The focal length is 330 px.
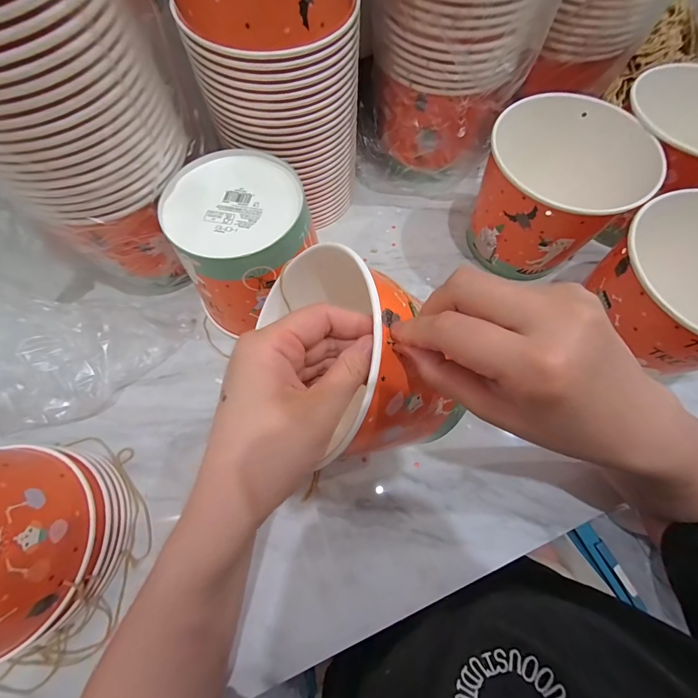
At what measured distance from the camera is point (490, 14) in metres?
0.29

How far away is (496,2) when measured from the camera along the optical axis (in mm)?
279

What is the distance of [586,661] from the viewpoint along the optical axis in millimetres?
213

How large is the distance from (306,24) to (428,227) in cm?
25.3

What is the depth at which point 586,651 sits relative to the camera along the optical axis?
22.0 centimetres

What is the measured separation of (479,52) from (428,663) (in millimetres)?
515

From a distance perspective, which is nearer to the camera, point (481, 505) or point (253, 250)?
point (253, 250)

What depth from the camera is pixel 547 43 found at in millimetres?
374

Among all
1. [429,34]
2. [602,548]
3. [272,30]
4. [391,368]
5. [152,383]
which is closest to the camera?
[391,368]

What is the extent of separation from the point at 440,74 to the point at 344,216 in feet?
0.61

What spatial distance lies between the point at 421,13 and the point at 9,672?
2.255ft

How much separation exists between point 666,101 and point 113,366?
749mm

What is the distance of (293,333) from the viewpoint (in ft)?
0.58

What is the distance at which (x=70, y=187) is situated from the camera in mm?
264

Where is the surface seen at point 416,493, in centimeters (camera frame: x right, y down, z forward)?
(6.8, 14.6, 33.7)

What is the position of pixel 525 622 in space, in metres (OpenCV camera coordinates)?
(0.131, 0.203, 0.248)

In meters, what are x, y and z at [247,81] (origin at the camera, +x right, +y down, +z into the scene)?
(-0.091, -0.240, 0.299)

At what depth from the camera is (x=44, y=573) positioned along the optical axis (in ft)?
0.80

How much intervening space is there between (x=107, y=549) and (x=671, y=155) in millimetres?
650

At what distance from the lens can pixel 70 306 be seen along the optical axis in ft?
1.25

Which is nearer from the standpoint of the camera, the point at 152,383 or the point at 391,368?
the point at 391,368

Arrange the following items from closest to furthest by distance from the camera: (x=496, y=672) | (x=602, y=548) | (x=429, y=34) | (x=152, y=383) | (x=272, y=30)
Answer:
(x=496, y=672), (x=272, y=30), (x=429, y=34), (x=152, y=383), (x=602, y=548)

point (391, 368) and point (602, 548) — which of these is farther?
point (602, 548)
